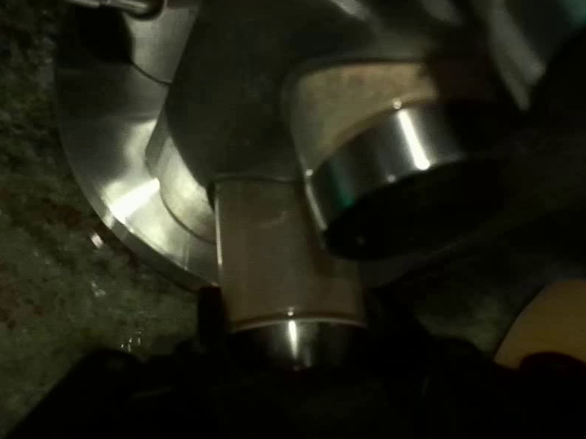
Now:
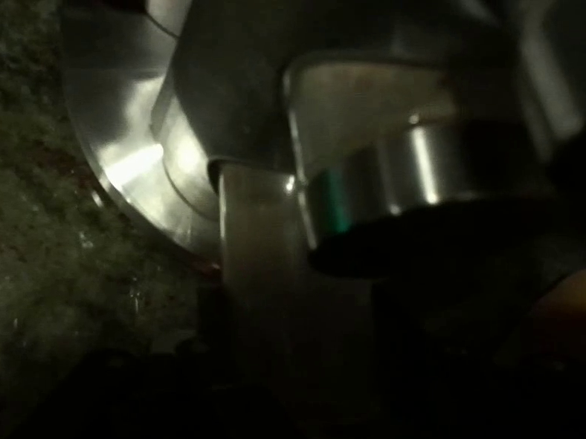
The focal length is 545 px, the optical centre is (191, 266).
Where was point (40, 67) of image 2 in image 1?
[43, 132]
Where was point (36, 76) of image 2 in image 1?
[39, 140]
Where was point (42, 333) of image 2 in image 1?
hidden
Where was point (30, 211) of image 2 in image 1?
[42, 265]
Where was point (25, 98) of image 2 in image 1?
[31, 160]
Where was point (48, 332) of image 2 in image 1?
hidden
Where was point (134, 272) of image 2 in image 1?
[146, 316]
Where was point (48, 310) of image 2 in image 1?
[67, 359]
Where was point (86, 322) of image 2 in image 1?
hidden
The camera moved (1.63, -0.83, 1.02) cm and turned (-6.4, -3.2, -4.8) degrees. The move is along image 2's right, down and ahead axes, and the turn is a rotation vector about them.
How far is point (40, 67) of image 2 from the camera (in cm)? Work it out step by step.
In image 1: (43, 132)
Lens distortion: small
With the camera's turn undone = (43, 132) rotated by (6.4, 3.2, 4.8) degrees = (85, 57)
Disparity in x = 85 - 40 = 45 px
Pixels from centre = 85 - 191 = -106 px
Depth = (focal length × move right - pixels from centre × move ahead) / disparity = (545 × 1.63 - (-106) × 1.02) / 45 = (888.35 - (-108.12)) / 45 = 996.47 / 45 = 22.1 cm
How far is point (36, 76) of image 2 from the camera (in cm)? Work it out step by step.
In image 1: (39, 140)
Lens distortion: small
With the camera's turn undone = (39, 140) rotated by (6.4, 3.2, 4.8) degrees = (81, 65)
Disparity in x = 81 - 36 = 45 px
Pixels from centre = 81 - 191 = -110 px
Depth = (focal length × move right - pixels from centre × move ahead) / disparity = (545 × 1.63 - (-110) × 1.02) / 45 = (888.35 - (-112.2)) / 45 = 1000.55 / 45 = 22.2 cm
